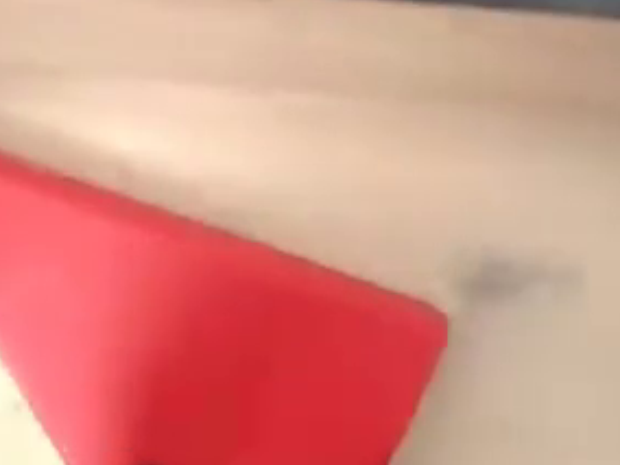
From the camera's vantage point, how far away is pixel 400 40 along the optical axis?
0.350 feet

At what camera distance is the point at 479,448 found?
0.428 ft

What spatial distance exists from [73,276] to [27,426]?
2.5 centimetres

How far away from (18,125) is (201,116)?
2.1 cm

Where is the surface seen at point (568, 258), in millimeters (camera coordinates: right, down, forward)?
(30, 3, 122)

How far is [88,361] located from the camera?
0.119 meters

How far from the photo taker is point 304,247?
0.120 meters

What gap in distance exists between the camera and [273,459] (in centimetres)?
12.3

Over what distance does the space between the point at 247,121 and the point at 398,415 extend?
0.129 feet

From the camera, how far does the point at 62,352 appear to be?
11.9 cm

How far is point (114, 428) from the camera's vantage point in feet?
0.400

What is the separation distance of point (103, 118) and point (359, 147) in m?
0.029

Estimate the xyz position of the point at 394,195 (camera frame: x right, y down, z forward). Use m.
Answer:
(0.010, -0.004, 0.118)

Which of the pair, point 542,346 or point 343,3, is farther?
point 542,346

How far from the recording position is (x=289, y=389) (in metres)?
0.120

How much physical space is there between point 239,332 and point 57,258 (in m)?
0.023

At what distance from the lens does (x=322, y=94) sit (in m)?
0.111

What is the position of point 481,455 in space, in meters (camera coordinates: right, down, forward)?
(0.022, 0.029, 0.131)

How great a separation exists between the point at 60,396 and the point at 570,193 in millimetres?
65
